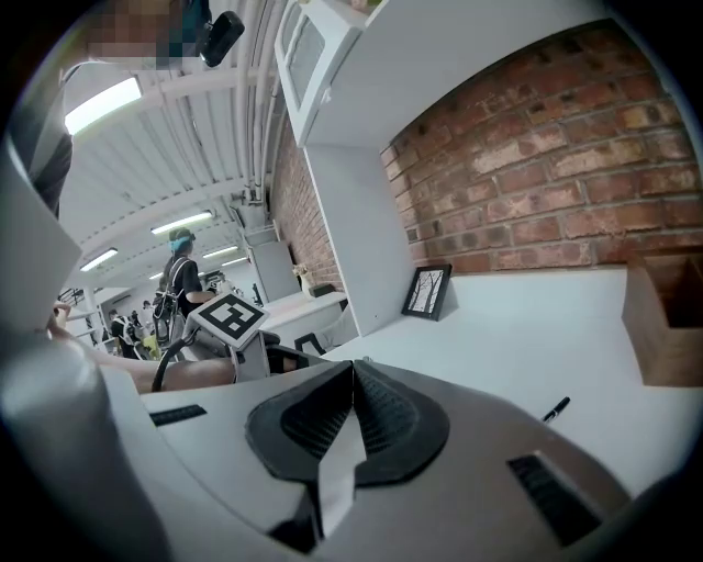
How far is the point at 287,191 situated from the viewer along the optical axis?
67.74 inches

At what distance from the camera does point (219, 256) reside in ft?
11.895

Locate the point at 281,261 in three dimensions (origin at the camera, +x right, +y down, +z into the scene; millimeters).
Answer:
(-1018, -257, 2250)

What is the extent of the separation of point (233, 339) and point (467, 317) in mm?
425

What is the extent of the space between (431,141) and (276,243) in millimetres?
2304

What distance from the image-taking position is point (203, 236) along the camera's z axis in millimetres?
3218

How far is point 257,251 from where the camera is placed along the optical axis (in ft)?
6.894

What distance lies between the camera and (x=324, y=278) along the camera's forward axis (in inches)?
58.73

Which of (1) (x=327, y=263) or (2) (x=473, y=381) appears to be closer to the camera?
(2) (x=473, y=381)

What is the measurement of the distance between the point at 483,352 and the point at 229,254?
501.0 cm

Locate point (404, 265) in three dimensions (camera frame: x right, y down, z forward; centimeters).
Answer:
(15.2, -4.3, 47.7)

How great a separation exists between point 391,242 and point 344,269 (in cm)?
16.7

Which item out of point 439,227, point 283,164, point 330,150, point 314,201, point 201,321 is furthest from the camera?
point 283,164

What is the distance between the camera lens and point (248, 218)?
10.549ft

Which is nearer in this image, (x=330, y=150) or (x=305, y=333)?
(x=330, y=150)

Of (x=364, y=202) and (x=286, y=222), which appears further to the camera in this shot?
(x=286, y=222)

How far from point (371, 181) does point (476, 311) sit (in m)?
0.437

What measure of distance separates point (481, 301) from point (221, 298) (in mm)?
484

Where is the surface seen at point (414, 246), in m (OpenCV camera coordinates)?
(0.215, -0.117, 0.557)

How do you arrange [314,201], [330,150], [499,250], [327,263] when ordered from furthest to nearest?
1. [327,263]
2. [314,201]
3. [330,150]
4. [499,250]

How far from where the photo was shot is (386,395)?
7.1 centimetres

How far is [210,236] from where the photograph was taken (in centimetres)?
331.3

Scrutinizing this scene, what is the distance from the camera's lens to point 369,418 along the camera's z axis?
82 mm
